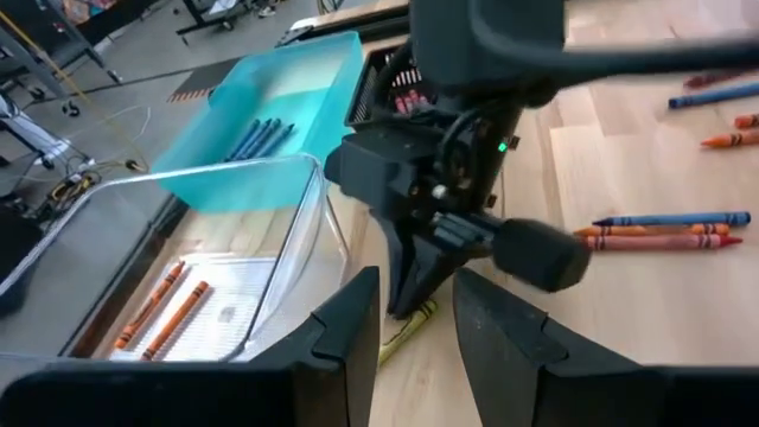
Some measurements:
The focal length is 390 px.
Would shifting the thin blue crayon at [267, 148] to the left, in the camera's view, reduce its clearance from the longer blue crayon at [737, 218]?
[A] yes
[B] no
[B]
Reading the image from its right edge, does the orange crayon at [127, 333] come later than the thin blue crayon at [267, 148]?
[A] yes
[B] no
[A]
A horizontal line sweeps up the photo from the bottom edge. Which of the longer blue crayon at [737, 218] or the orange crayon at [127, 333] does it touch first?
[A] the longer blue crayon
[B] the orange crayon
[B]
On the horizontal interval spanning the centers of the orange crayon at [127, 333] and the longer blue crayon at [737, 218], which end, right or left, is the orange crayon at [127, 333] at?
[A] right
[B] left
[B]
